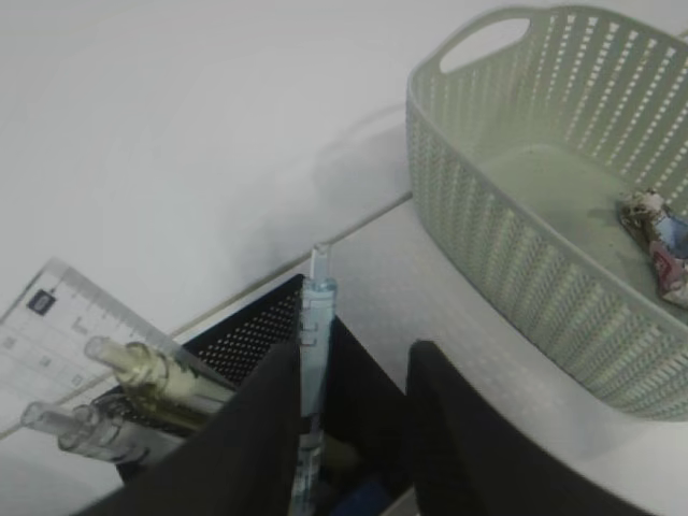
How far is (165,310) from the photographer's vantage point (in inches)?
11.22

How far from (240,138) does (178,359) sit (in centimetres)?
24.6

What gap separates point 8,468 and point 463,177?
0.239 metres

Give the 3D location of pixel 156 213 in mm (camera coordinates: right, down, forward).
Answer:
(-116, -17, 327)

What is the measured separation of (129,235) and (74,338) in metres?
0.203

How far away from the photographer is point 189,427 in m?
0.148

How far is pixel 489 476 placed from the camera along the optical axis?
69 mm

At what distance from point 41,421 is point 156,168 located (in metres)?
0.258

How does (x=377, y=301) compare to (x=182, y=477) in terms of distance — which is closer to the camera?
(x=182, y=477)

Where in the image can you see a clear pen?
[314, 324]

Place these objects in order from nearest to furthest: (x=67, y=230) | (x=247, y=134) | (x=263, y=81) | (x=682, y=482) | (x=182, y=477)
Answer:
(x=182, y=477)
(x=682, y=482)
(x=67, y=230)
(x=247, y=134)
(x=263, y=81)

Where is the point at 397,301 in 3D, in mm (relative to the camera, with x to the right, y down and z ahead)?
(28, 33, 288)

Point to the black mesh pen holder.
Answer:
[248,334]

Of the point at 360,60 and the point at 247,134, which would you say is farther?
the point at 360,60

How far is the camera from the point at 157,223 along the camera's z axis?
32.2 cm

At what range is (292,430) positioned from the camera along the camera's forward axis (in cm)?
10.3

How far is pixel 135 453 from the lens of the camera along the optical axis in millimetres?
137

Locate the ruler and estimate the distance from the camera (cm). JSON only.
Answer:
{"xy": [59, 324], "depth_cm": 12.2}

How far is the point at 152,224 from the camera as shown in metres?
0.322

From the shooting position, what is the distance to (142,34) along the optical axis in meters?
0.445
